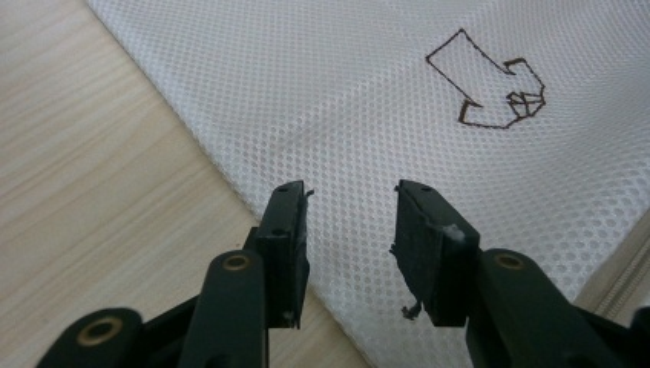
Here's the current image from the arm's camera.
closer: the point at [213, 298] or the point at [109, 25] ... The point at [213, 298].
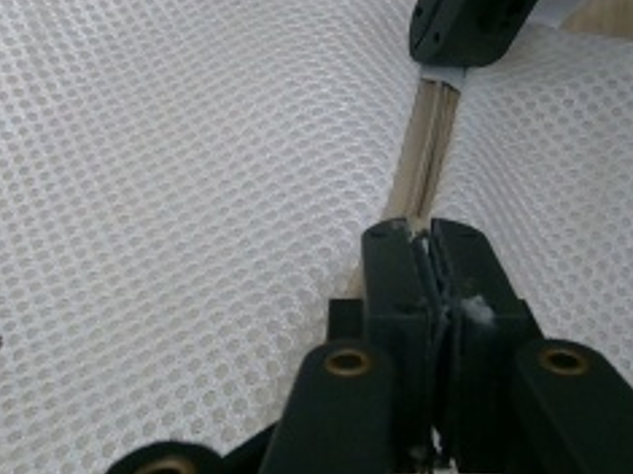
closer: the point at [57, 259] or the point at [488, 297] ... The point at [488, 297].
